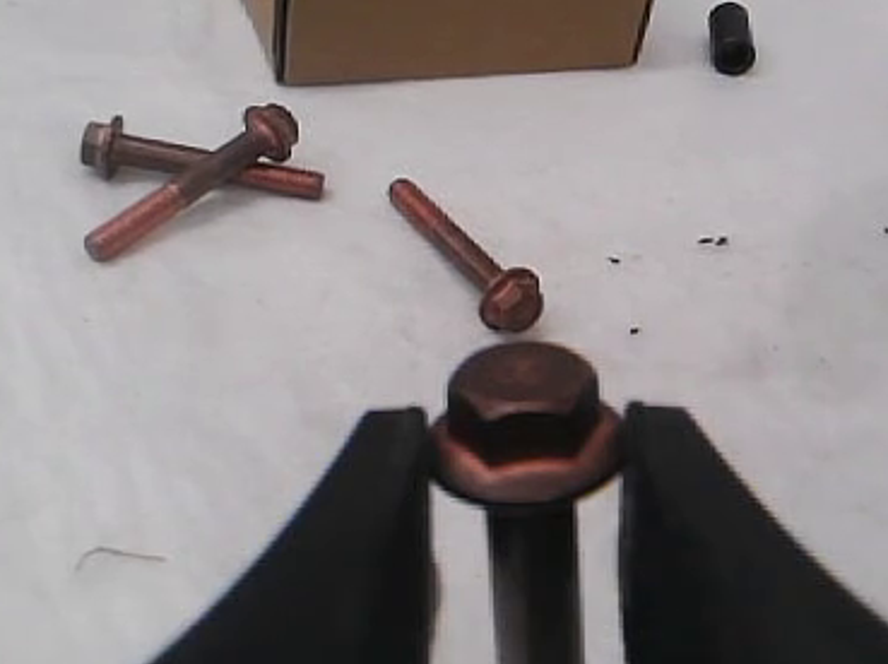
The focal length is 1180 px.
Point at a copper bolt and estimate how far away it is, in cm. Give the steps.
Position in the image: (270, 135)
Edge pixels: (85, 238), (292, 120)
Size in the image = sqrt((292 - 85)^2 + (238 - 120)^2) = 238 px
True size: about 7.0 cm
Depth = focal length * true size / size in the image = 1180 * 7.0 / 238 = 34.7 cm
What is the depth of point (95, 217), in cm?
34.8
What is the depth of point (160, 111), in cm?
39.8
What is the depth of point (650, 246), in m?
0.38
